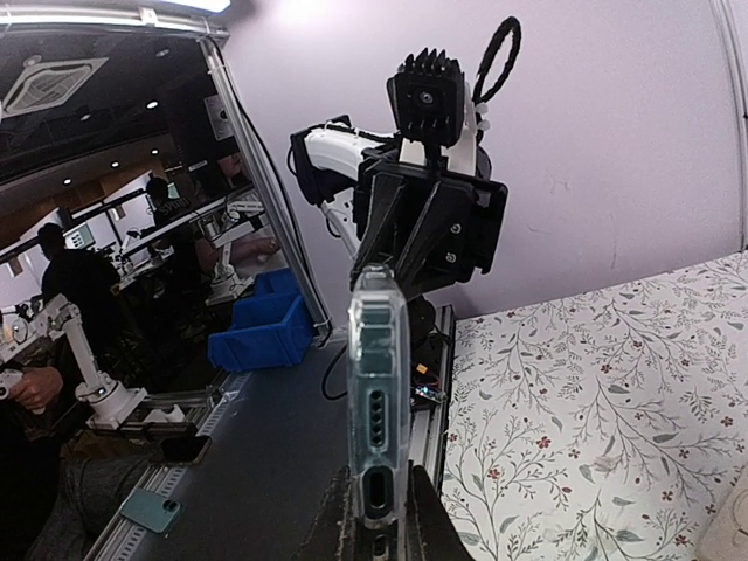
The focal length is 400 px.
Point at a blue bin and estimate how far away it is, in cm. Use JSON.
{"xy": [271, 332], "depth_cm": 80.6}
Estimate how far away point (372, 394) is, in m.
0.070
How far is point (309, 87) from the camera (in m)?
0.713
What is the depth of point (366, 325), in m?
0.071
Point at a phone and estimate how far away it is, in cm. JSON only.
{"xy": [152, 511], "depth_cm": 52.3}
